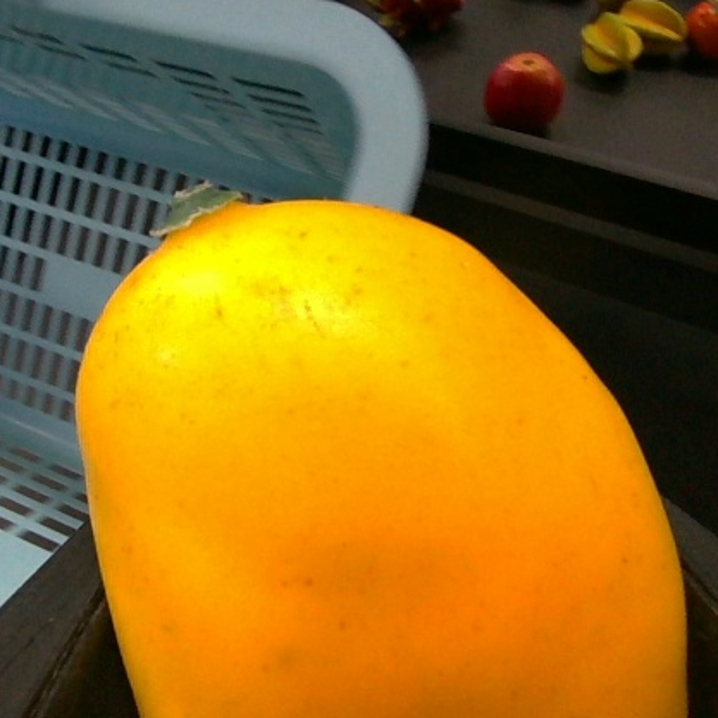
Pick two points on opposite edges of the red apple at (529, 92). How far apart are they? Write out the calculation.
Real size ≈ 9.4 cm
Edges: (488, 81), (561, 101)
Apparent size = √((561 − 488)² + (101 − 81)²) = 76 px
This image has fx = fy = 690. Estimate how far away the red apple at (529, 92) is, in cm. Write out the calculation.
Distance = focal length × real size / apparent size = 690 × 9.4 / 76 = 85.3 cm
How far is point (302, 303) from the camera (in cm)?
6.4
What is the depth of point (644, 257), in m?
0.64
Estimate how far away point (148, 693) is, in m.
0.06
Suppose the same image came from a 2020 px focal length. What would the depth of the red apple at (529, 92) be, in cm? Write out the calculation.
Distance = focal length × real size / apparent size = 2020 × 9.4 / 76 = 249.8 cm
